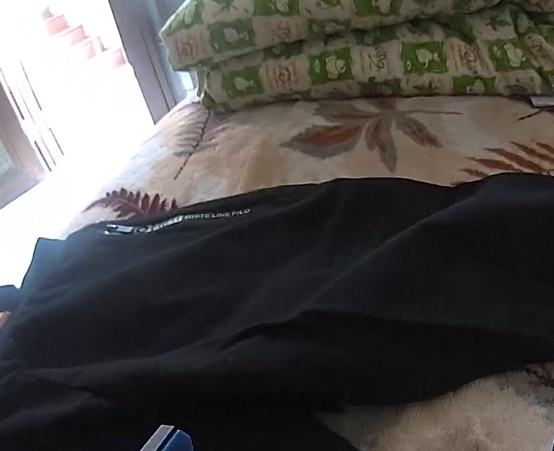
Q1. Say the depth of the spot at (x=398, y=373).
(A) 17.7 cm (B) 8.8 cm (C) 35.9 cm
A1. A

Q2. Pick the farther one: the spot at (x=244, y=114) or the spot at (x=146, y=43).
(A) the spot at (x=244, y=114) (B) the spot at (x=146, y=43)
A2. B

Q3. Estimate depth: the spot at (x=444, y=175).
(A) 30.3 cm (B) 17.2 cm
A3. A

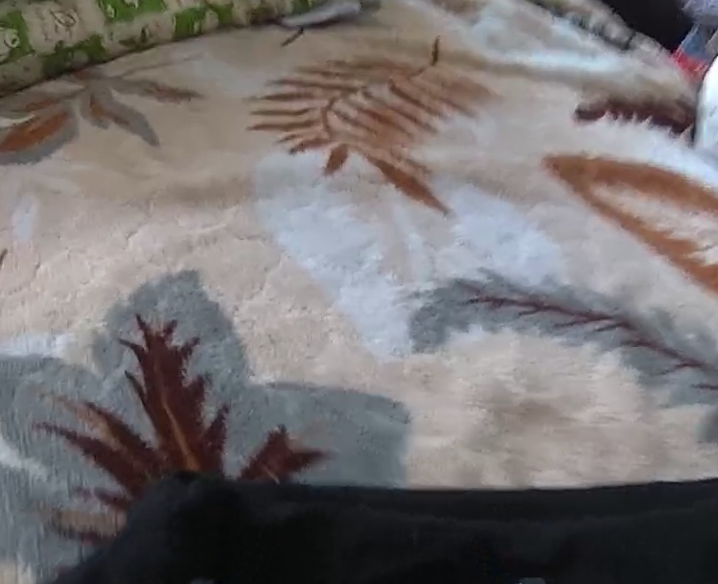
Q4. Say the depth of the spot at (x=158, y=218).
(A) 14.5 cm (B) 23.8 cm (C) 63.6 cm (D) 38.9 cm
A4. B

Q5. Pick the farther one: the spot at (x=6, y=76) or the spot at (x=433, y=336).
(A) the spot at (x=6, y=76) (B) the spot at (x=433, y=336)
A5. A

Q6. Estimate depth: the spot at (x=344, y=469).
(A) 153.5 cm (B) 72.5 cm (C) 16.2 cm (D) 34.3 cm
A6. C

